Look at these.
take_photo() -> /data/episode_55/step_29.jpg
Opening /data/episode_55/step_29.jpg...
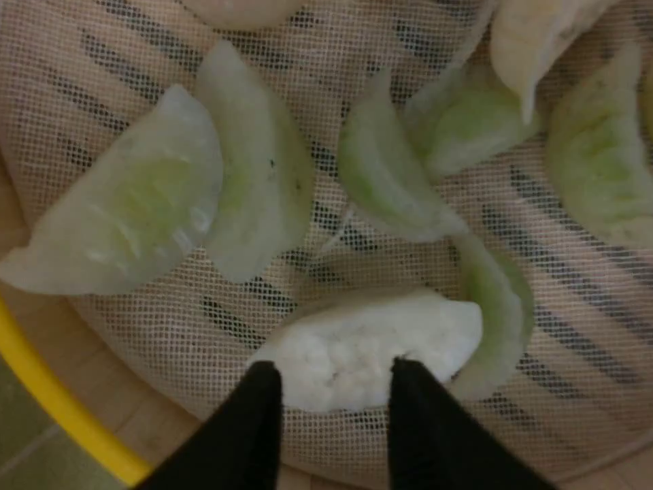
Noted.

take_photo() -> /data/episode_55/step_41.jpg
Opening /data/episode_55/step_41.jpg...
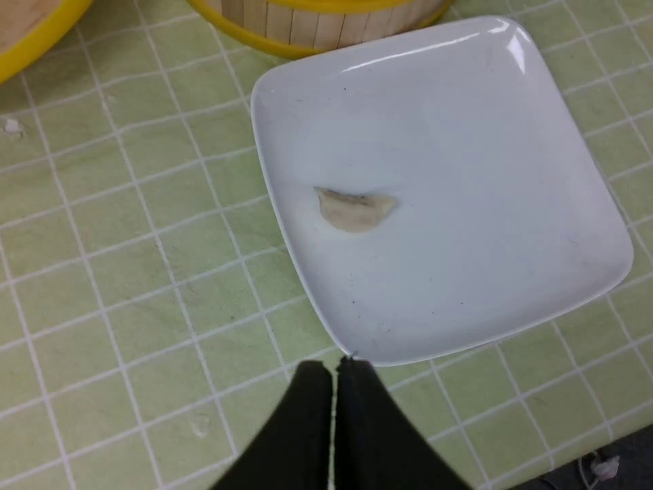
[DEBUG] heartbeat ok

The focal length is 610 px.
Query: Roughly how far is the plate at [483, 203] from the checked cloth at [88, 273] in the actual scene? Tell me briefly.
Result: Somewhere around 27.7 cm.
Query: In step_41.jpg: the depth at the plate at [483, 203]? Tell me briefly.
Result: About 44.5 cm.
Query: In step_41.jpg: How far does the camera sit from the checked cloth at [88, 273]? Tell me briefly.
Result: I'd estimate 40.3 cm.
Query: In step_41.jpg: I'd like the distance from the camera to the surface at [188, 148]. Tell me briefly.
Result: Maybe 43.8 cm.
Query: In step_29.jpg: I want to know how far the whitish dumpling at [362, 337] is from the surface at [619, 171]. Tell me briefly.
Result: About 7.8 cm apart.
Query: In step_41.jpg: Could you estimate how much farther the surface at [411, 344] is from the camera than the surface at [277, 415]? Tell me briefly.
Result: I'd say 31.2 cm.
